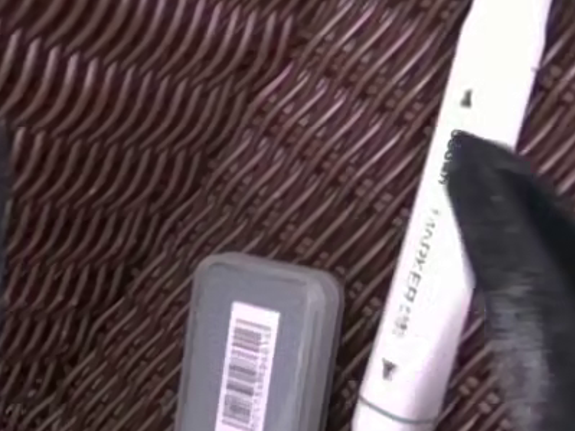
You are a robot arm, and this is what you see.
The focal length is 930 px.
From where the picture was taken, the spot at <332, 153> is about 23.9 centimeters away.
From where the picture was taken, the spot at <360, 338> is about 23.1 centimeters away.
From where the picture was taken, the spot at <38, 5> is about 18.7 centimeters away.
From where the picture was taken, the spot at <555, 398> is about 10.6 centimeters away.
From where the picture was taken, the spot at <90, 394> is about 27.2 centimeters away.
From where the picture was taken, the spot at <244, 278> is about 22.3 centimeters away.
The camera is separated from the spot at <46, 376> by 27.3 centimeters.
